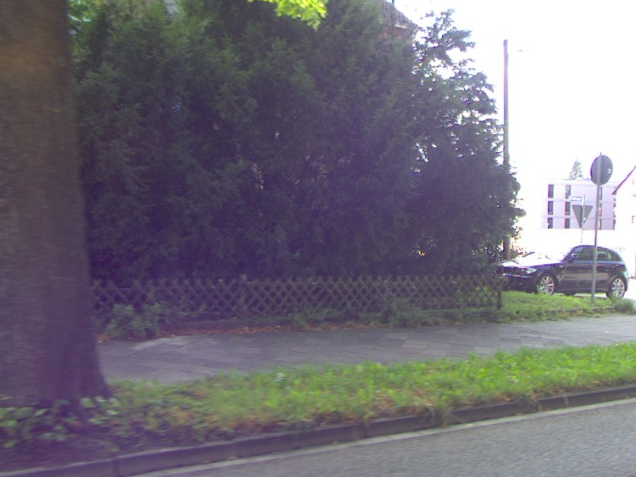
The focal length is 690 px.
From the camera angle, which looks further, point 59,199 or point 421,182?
point 421,182

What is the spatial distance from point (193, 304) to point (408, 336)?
2.99 m

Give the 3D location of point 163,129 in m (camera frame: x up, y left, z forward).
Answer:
(1.99, 2.94, 13.07)

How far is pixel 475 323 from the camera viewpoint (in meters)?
11.1

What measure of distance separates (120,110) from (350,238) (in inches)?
190

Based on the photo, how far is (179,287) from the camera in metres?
9.45

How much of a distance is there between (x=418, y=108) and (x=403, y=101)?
0.90 metres

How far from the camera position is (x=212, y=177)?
34.5ft

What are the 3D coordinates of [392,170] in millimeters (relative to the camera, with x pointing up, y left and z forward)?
(1060, -1211, 11297)

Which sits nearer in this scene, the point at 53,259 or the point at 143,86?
the point at 53,259

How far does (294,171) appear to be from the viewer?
11887mm

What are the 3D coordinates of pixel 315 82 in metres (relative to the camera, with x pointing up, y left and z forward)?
(2.69, 0.06, 12.39)

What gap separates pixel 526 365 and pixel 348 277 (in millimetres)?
3721

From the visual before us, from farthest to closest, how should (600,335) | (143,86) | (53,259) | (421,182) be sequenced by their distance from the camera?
(421,182)
(143,86)
(600,335)
(53,259)

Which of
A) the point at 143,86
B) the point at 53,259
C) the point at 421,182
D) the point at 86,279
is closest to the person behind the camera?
the point at 53,259

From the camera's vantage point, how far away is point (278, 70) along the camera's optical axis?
1158cm

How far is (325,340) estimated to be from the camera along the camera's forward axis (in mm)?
8991

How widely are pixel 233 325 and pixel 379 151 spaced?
365cm

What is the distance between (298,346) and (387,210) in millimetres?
4205

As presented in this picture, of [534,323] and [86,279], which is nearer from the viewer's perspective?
[86,279]

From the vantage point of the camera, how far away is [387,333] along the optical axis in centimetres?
973

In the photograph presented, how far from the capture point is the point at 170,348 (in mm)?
8193

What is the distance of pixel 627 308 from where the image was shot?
13.7m
